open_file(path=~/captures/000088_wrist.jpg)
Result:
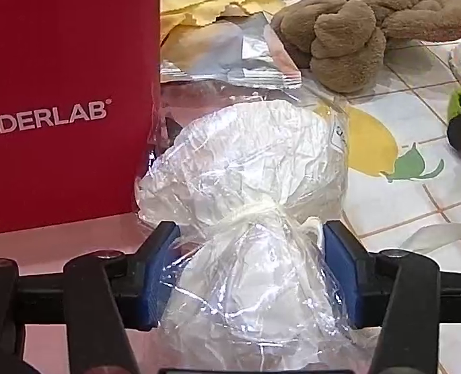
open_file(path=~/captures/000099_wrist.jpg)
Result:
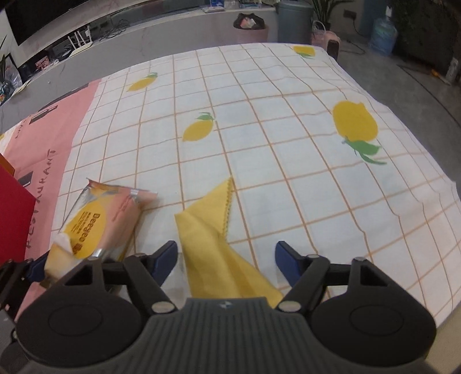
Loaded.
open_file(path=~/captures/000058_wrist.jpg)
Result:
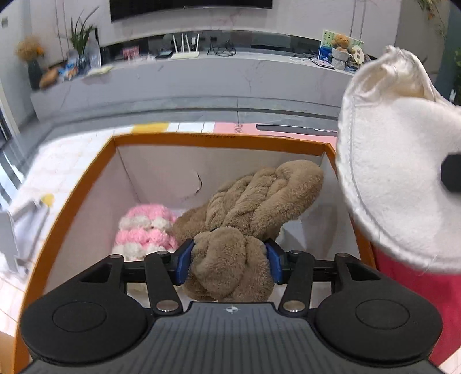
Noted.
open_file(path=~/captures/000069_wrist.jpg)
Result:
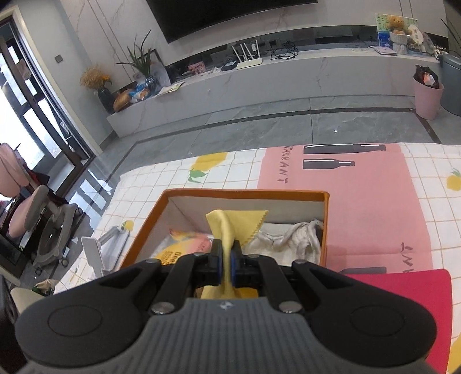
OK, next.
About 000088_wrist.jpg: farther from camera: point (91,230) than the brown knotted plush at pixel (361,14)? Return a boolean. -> false
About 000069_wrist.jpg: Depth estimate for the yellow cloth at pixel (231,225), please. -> Roughly 14.2 cm.
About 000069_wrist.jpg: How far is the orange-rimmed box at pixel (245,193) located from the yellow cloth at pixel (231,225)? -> Around 9.7 cm, point to point.
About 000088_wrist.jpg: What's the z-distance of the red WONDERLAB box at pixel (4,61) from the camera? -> About 14.7 cm from the camera.
